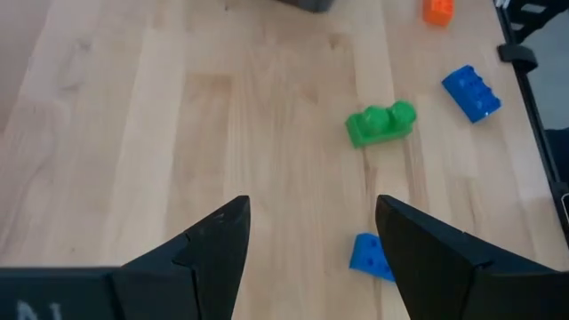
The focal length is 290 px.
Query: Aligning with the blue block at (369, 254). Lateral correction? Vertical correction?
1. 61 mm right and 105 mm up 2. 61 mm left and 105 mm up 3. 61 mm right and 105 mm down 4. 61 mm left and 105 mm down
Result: 3. 61 mm right and 105 mm down
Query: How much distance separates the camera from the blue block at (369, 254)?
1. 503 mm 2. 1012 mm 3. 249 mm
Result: 3. 249 mm
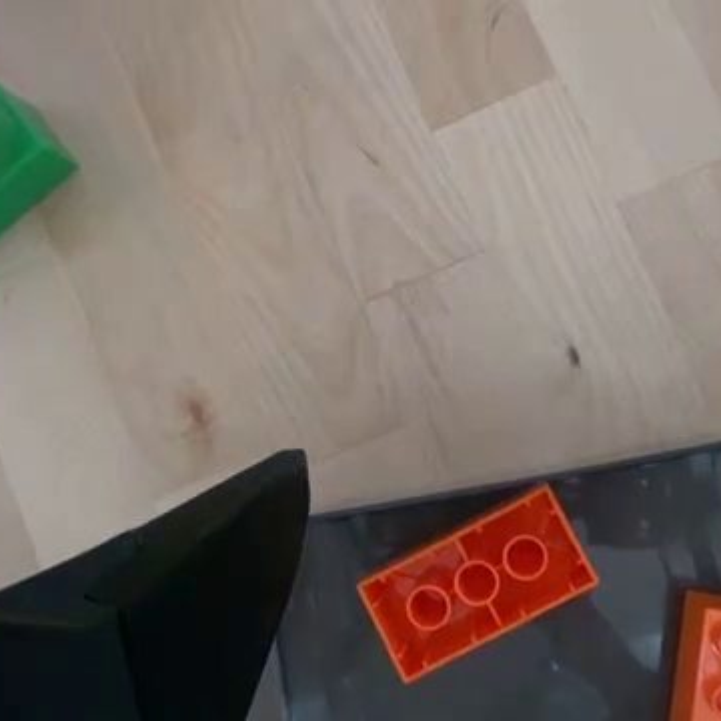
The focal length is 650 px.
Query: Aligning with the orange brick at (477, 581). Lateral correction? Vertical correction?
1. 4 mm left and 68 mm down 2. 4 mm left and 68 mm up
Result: 1. 4 mm left and 68 mm down
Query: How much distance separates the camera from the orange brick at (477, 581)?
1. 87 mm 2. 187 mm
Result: 2. 187 mm
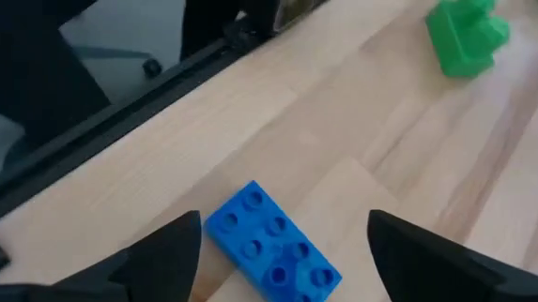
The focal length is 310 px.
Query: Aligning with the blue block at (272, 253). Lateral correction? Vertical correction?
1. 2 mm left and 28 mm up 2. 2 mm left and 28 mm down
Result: 2. 2 mm left and 28 mm down
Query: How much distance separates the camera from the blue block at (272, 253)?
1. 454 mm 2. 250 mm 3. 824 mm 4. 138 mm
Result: 4. 138 mm
